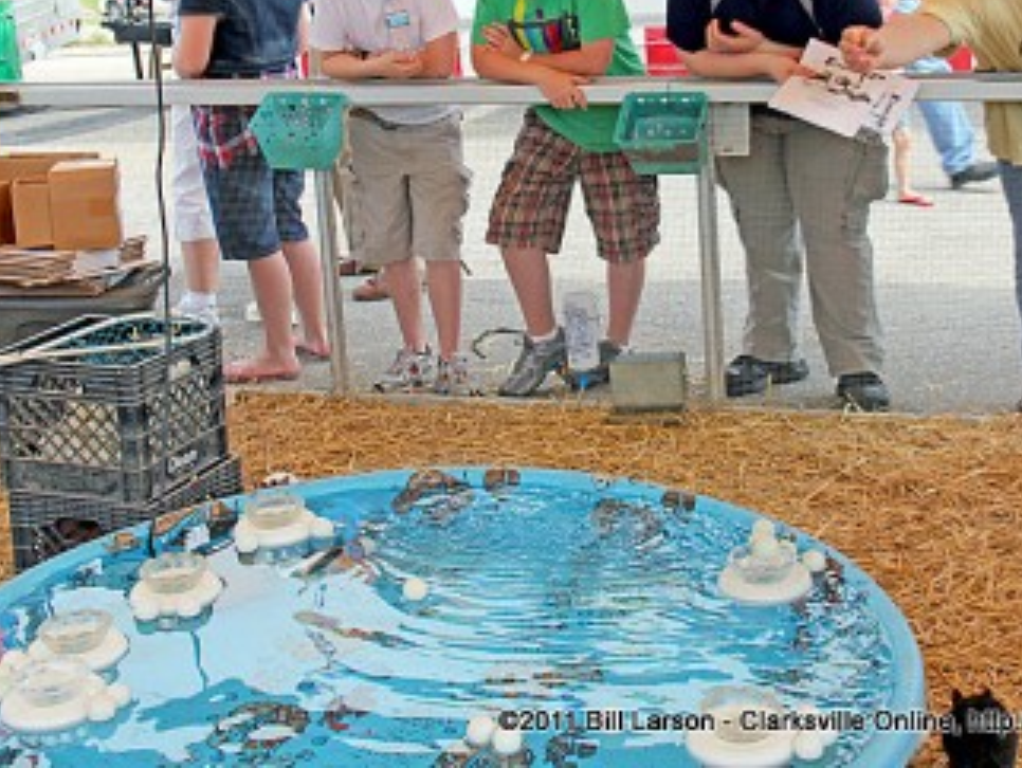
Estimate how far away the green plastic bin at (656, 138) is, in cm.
541.8
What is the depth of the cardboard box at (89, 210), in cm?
582.0
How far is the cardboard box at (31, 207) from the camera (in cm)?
582.4
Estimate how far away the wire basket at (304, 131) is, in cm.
575.4
